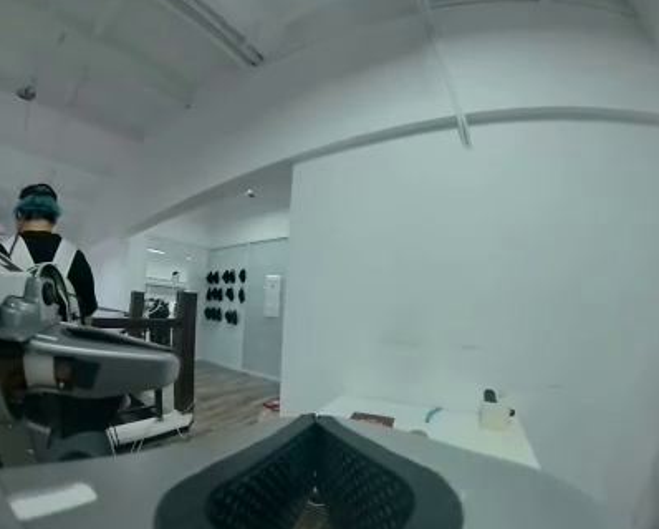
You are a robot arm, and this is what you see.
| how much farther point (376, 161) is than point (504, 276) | 37 cm |
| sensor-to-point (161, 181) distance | 245 cm |
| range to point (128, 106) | 251 cm |
